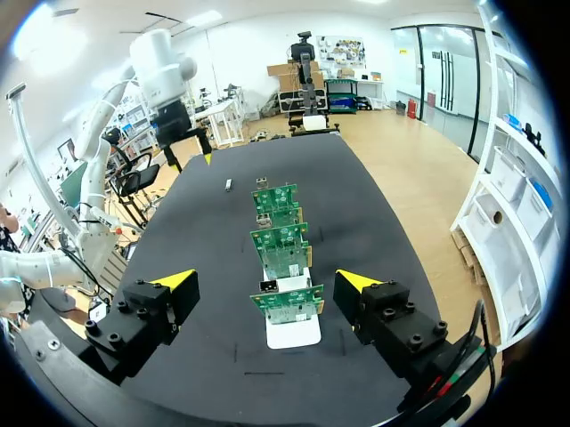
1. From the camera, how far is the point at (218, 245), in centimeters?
39.5 cm
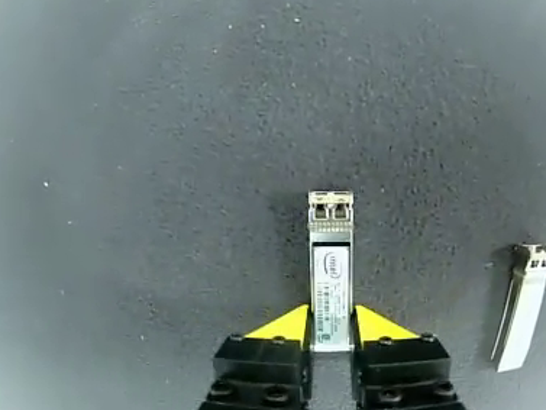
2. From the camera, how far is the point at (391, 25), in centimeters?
9.8 cm
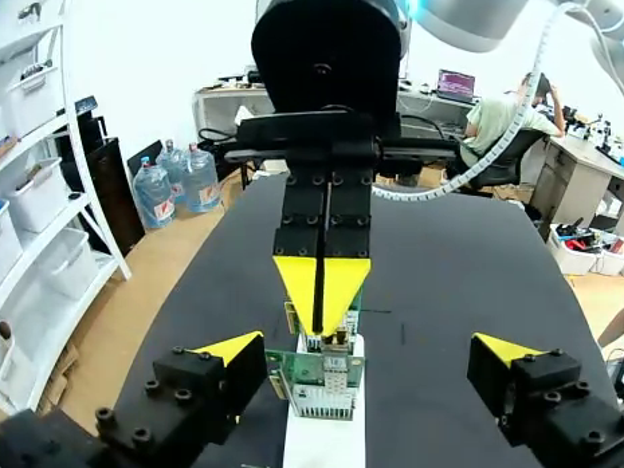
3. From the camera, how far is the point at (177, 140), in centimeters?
237.7 cm
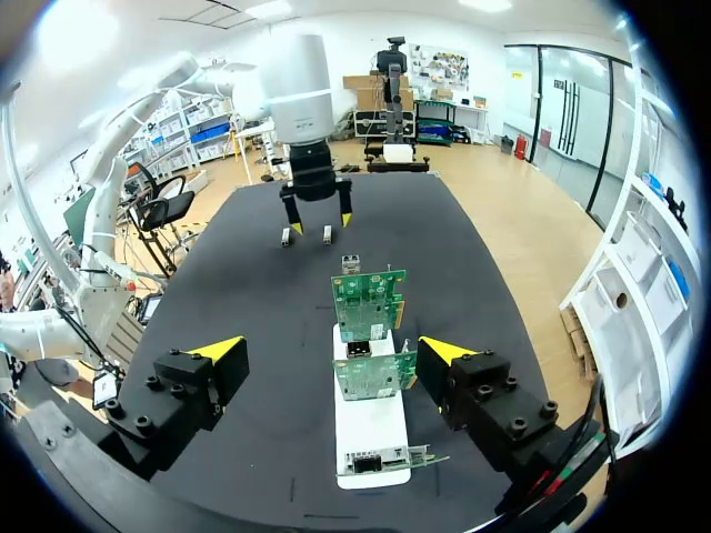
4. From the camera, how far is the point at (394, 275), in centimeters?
19.6 cm
